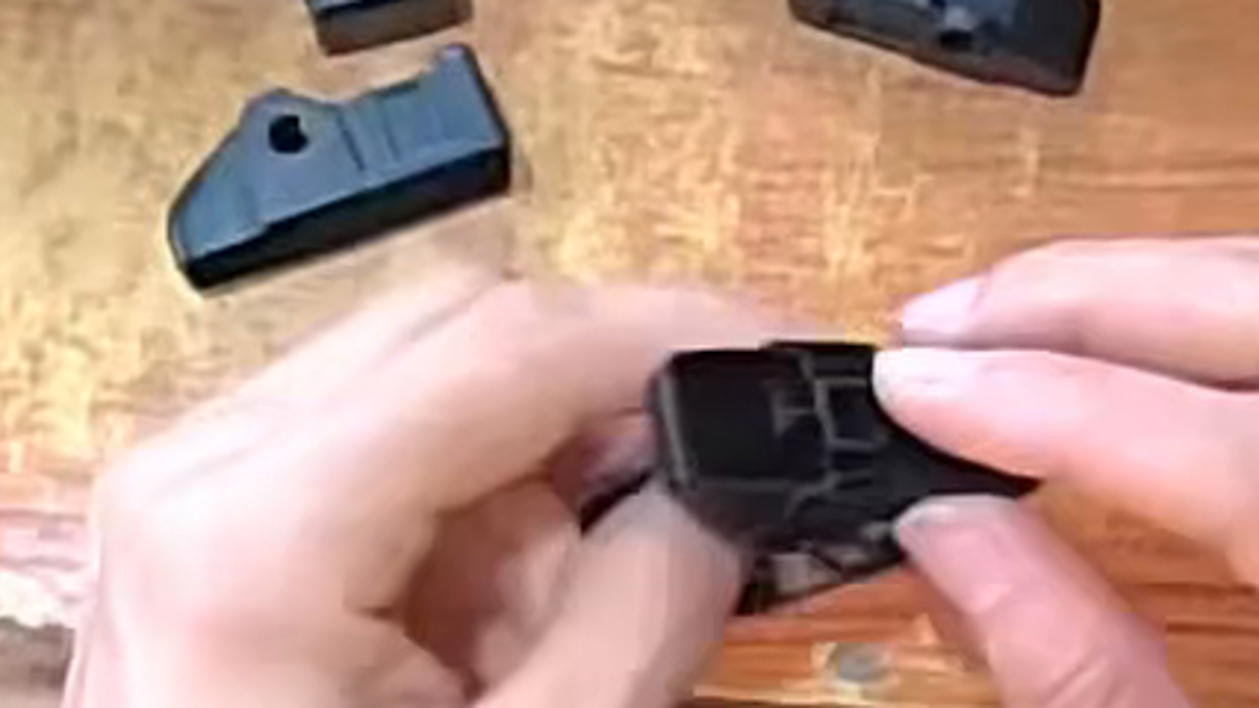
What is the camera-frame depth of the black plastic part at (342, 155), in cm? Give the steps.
Opposite edges: (166, 227), (509, 127)
Real size parallel to the image plane ≈ 5.2 cm
Size in pixels = √((509 − 166)² + (227 − 127)²) = 357 px
Focal length ≈ 2240 px
Depth = focal length × real size / size in pixels = 2240 × 5.2 / 357 = 32.6 cm
